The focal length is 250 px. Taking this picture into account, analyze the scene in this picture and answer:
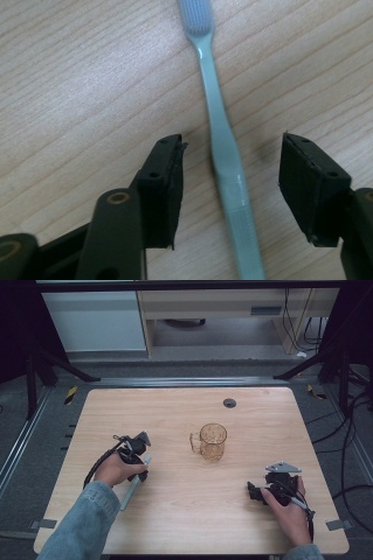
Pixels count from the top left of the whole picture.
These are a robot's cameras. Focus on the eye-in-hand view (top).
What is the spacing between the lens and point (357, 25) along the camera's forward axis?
10.2 cm

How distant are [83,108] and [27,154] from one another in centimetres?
3.4

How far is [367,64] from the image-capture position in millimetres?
105

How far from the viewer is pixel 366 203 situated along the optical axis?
0.198 ft

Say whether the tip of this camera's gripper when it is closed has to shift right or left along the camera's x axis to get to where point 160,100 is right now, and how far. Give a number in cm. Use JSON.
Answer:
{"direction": "left", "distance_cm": 3.0}

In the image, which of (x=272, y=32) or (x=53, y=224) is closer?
(x=272, y=32)

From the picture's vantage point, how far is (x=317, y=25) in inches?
4.03

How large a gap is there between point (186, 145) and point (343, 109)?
74 millimetres

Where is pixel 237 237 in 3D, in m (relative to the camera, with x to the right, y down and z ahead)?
(0.024, 0.047, 0.119)

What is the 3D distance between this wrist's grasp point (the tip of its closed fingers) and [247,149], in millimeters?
11

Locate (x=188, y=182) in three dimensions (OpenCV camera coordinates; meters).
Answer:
(0.001, 0.020, 0.120)

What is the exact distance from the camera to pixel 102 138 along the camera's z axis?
0.383 ft

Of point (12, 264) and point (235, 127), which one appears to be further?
point (235, 127)

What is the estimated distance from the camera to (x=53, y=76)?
0.365ft

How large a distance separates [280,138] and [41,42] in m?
0.110

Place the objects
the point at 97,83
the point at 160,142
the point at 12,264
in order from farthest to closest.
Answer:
the point at 97,83 > the point at 160,142 > the point at 12,264

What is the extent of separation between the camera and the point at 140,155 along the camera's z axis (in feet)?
0.387

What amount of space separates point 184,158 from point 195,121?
0.71 inches

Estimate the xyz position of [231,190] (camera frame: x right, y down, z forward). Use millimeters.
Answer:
(20, 23, 114)

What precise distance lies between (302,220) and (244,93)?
0.058 meters

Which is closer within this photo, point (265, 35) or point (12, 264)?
point (12, 264)

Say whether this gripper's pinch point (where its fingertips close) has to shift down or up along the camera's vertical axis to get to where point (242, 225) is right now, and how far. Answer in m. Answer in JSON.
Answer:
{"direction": "down", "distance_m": 0.033}

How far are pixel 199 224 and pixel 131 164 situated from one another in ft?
0.147

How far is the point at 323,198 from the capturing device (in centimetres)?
6.7

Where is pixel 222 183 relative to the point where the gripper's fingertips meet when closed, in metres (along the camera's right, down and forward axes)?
(-0.002, 0.012, 0.001)

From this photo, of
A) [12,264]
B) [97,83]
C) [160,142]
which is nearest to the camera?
[12,264]

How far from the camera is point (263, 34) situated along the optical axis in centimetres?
10.4
